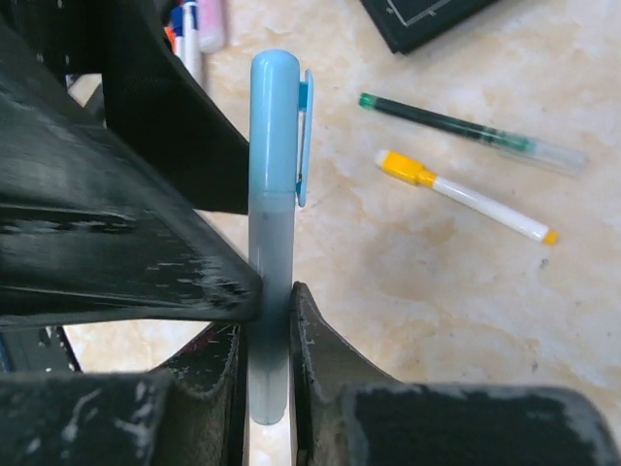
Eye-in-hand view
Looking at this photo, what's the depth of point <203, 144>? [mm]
Its depth is about 162 millimeters.
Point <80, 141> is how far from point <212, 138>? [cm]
Roughly 8.3 centimeters in a straight line.
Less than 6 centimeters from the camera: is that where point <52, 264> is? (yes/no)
no
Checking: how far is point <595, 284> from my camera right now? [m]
It's roughly 0.227 meters from the lens.
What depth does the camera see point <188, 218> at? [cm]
It's about 9.1 centimeters away.
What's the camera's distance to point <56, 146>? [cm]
Somewhere near 8.1 centimeters.
